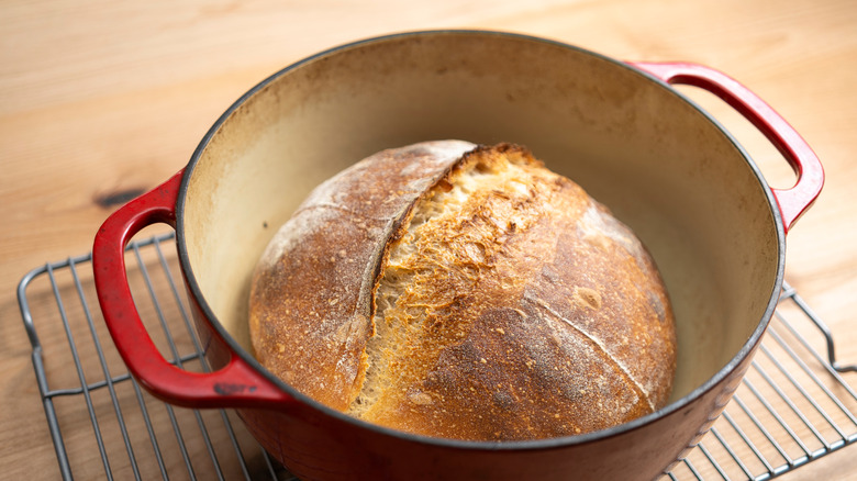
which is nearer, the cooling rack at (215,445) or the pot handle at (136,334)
Should be the pot handle.
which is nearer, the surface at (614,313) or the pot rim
Should be the pot rim.
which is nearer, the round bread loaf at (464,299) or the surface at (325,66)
Should be the round bread loaf at (464,299).
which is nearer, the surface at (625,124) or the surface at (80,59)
Should be the surface at (625,124).
